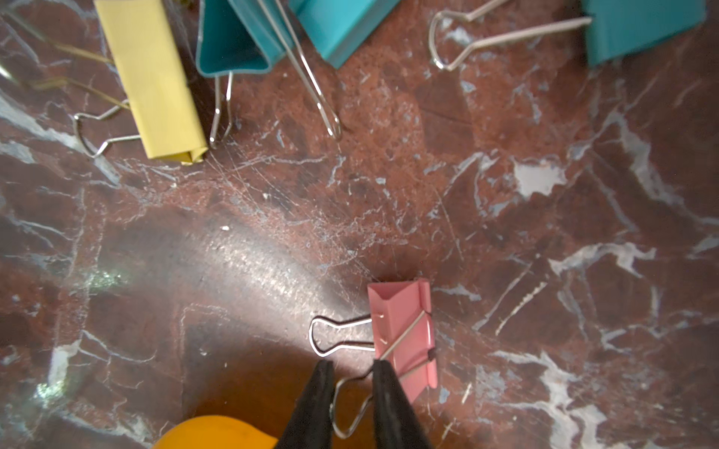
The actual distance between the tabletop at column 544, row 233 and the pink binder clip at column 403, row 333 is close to 7.5 centimeters.
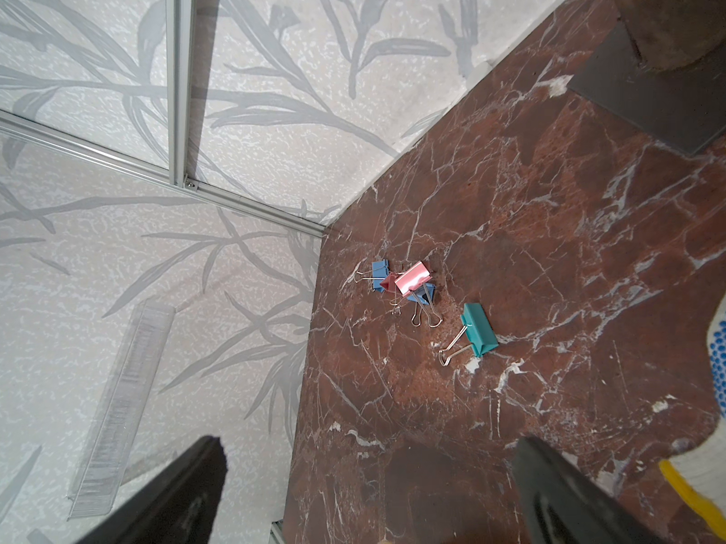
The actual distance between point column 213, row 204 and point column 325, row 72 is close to 49.8 centimeters.
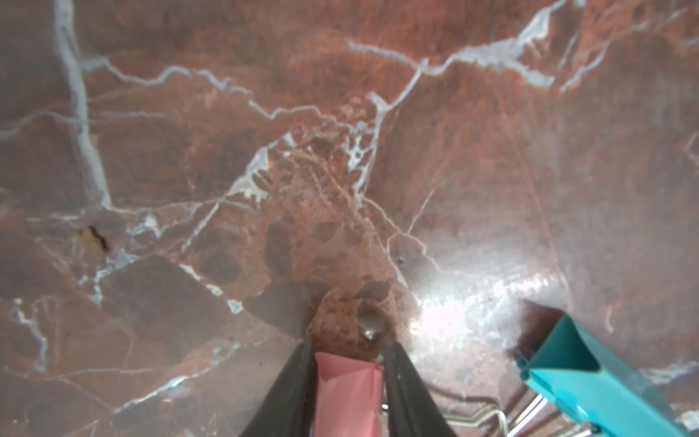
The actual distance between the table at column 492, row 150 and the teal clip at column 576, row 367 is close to 7.1 centimeters.
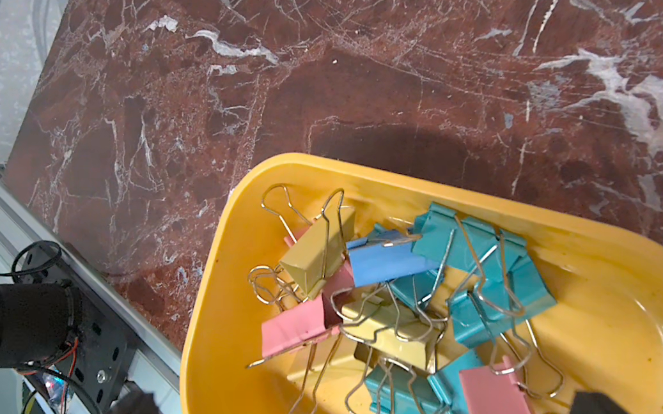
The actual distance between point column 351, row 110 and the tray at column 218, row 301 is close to 14.5 centimeters.
